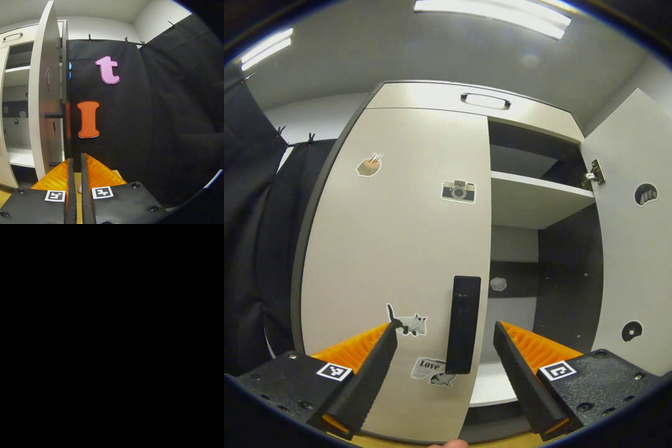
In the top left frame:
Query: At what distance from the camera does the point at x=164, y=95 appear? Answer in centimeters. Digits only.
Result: 74.7
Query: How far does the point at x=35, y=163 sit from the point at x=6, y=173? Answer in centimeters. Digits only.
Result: 42.3
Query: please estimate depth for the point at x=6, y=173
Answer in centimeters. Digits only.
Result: 26.1
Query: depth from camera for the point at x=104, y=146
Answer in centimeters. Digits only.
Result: 79.6
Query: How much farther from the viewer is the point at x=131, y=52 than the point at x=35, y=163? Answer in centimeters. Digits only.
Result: 71.2
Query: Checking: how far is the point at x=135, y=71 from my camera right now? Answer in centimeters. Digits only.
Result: 82.4
